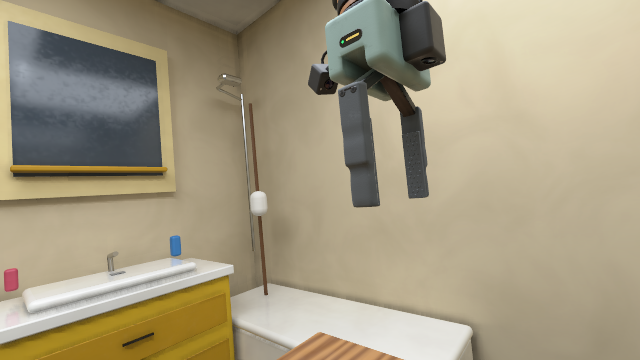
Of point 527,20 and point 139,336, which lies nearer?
point 527,20

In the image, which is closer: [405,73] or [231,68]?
[405,73]

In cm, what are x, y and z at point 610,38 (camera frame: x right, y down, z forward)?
(104.1, -50.7, 101.1)

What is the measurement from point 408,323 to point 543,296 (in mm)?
578

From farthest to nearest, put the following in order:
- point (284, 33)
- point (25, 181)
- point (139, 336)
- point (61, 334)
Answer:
point (284, 33), point (25, 181), point (139, 336), point (61, 334)

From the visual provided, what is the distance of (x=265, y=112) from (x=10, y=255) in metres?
1.678

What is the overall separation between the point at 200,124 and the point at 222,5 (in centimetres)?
91.3

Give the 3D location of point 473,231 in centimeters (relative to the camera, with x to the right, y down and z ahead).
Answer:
(71.4, 24.0, 131.3)

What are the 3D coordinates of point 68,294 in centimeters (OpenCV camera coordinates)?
(-103.6, 47.2, 116.3)

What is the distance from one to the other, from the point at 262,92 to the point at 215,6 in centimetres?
70.3

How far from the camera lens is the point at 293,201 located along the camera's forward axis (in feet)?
6.879

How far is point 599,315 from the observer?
1.045 metres

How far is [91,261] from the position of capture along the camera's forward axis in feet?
5.283

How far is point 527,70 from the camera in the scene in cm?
116.9

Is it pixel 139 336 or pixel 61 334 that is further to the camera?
pixel 139 336

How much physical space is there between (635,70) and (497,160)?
1.648 feet

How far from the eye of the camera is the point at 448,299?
4.568 feet

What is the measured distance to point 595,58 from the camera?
1.037 meters

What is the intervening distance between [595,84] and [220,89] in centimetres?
216.6

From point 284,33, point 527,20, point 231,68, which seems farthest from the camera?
point 231,68

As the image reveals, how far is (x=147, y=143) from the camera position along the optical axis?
6.037ft

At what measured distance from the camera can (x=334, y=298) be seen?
5.902 feet

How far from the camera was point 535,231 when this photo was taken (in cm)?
116.3
